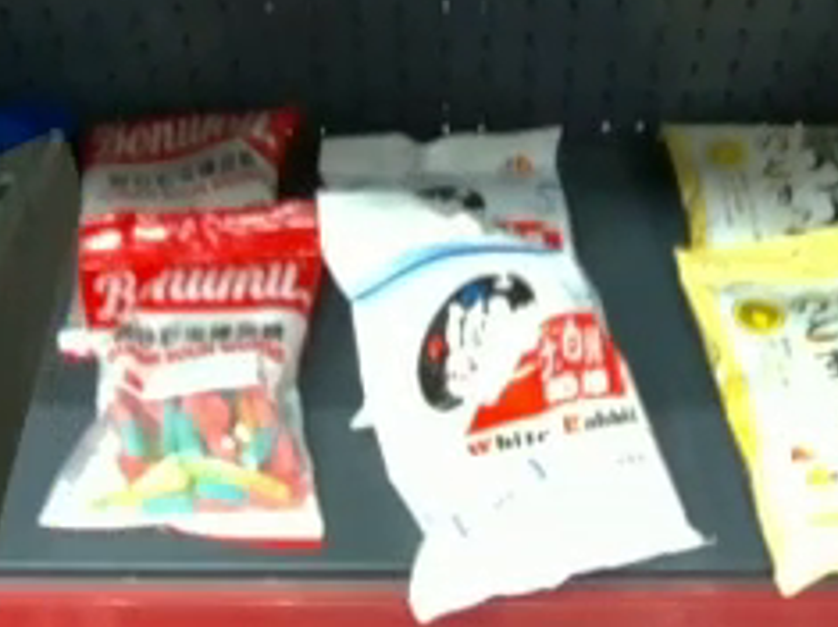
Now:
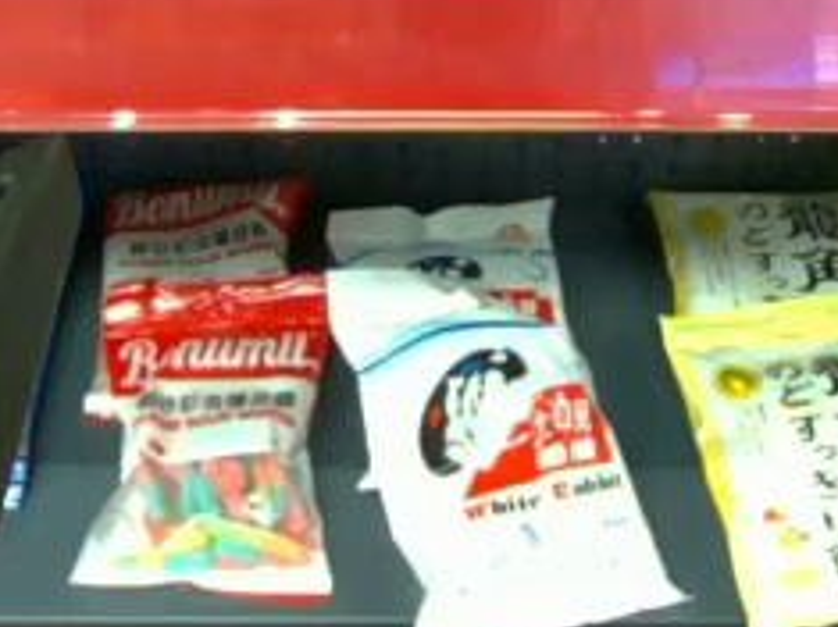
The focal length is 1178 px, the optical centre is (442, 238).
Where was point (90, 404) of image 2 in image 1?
[65, 341]
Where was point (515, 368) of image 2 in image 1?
[521, 295]
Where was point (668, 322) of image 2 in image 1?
[684, 256]
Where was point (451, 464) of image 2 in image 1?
[452, 399]
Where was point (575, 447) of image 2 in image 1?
[586, 378]
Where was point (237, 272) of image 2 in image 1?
[222, 201]
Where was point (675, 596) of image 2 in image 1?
[695, 539]
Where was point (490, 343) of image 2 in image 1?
[494, 268]
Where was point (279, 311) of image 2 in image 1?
[268, 243]
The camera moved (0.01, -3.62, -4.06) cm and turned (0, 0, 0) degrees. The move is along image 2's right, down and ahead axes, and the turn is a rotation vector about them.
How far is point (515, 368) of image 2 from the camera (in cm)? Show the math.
In image 1: (521, 295)
Lens distortion: small
Without the rotation = (521, 295) rotated by (0, 0, 0) degrees = (521, 295)
Shift in y = 295 - 368 = -73 px
Pixels from centre = 295 - 238 = 57 px
Depth = (focal length * move down - pixels from centre * move ahead) / shift = (1178 * (-3.62) - 57 * (-4.06)) / (-73) = (-4264.36 - (-231.42)) / (-73) = -4032.94 / (-73) = 55.2 cm
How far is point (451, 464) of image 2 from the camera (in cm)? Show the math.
In image 1: (452, 399)
Lens distortion: small
Without the rotation = (452, 399) rotated by (0, 0, 0) degrees = (452, 399)
Shift in y = 399 - 464 = -65 px
Pixels from centre = 399 - 238 = 161 px
Depth = (focal length * move down - pixels from centre * move ahead) / shift = (1178 * (-3.62) - 161 * (-4.06)) / (-65) = (-4264.36 - (-653.66)) / (-65) = -3610.7 / (-65) = 55.5 cm
